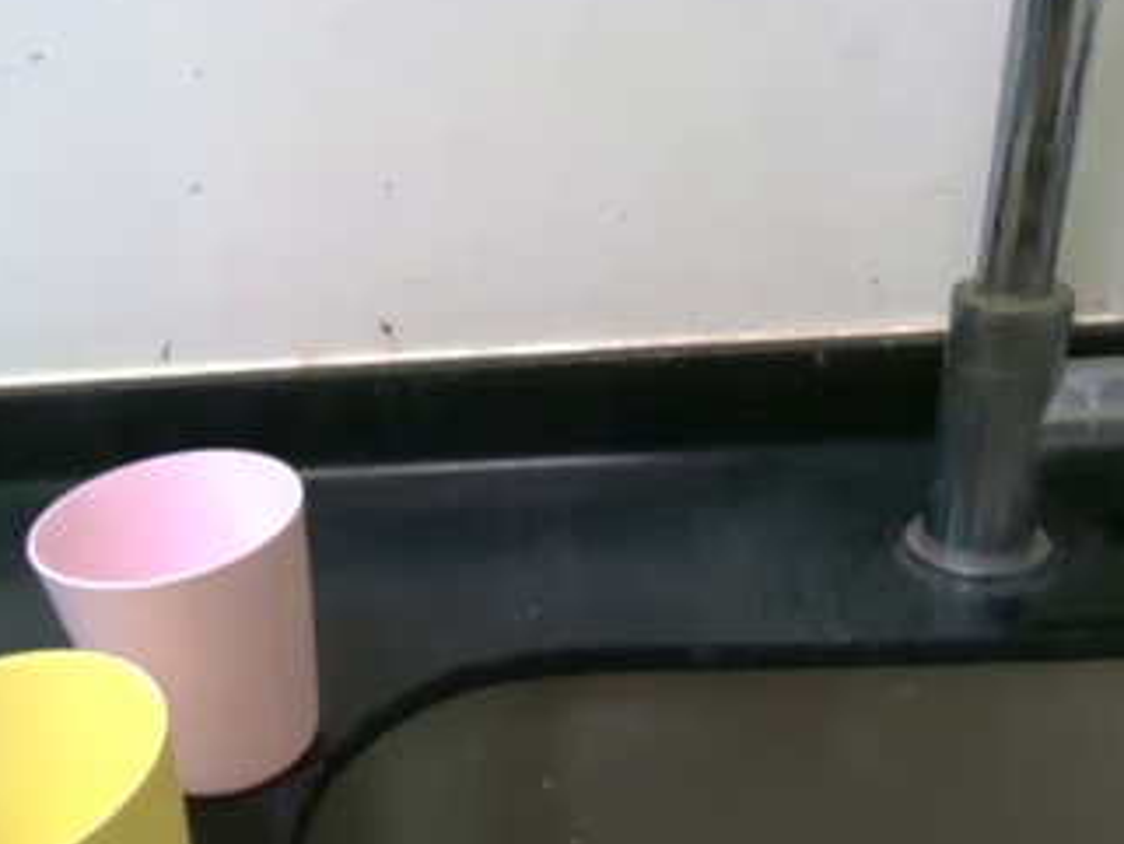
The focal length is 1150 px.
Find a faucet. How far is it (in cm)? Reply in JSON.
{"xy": [1027, 404], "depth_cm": 35.7}
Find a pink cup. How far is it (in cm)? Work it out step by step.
Location: (173, 541)
Edges: (161, 458), (188, 793)
Size in the image = √((188 − 161)² + (793 − 458)²) = 336 px
True size ≈ 9.8 cm
Distance = focal length × true size / size in the image = 1150 × 9.8 / 336 = 33.5 cm
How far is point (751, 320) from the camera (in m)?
0.470
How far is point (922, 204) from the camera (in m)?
0.443
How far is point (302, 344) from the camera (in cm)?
49.4
